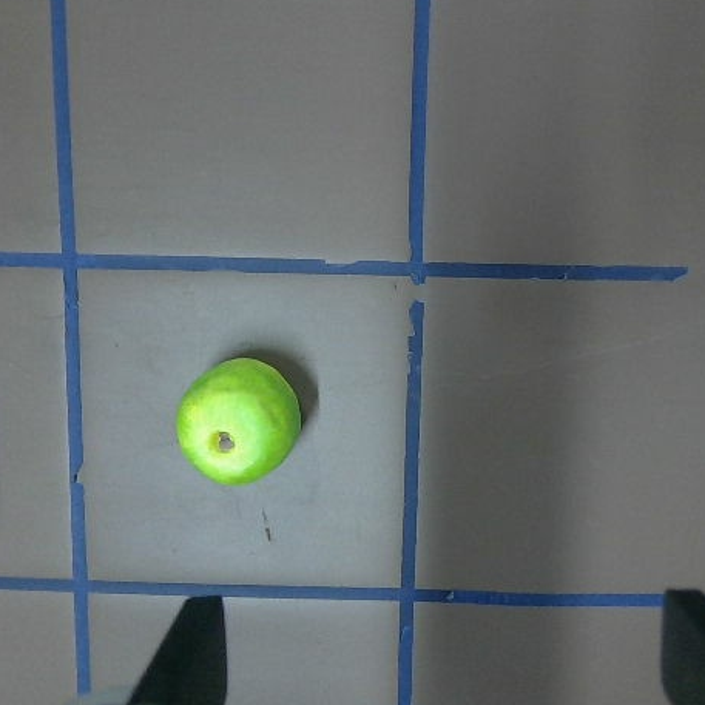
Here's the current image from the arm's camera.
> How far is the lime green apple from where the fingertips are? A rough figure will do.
About 301 mm.
